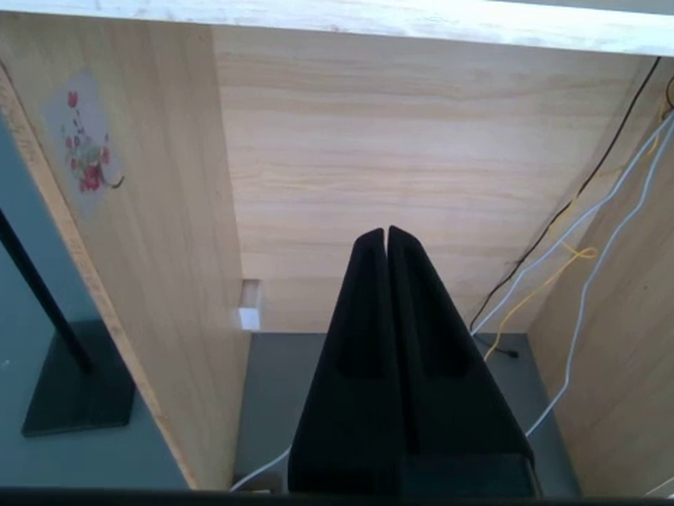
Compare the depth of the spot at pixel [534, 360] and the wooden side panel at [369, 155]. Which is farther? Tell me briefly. The spot at pixel [534, 360] is more distant.
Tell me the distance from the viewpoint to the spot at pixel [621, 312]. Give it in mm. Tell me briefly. I'd say 868 mm.
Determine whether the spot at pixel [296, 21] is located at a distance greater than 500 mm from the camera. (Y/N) N
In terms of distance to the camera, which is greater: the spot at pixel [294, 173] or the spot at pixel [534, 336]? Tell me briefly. The spot at pixel [534, 336] is deeper.
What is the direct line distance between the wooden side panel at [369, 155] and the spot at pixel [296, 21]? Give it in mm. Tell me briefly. My estimate is 638 mm.
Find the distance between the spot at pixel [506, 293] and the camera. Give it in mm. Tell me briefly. Maybe 1125 mm.
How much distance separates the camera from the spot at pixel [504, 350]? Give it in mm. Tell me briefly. Its depth is about 1194 mm.
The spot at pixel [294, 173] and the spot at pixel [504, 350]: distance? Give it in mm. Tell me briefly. ~730 mm
